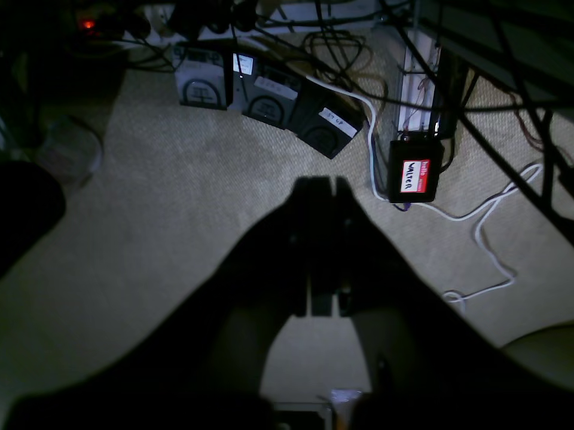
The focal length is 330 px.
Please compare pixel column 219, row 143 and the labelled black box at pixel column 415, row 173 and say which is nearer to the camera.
the labelled black box at pixel column 415, row 173
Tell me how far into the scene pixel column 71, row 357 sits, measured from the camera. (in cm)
109.6 cm
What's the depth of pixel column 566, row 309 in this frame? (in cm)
82.8 cm
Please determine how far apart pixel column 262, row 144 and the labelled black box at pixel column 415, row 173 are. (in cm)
28.1 cm
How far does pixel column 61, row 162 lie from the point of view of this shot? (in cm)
67.6 cm
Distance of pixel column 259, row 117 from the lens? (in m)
0.550 m
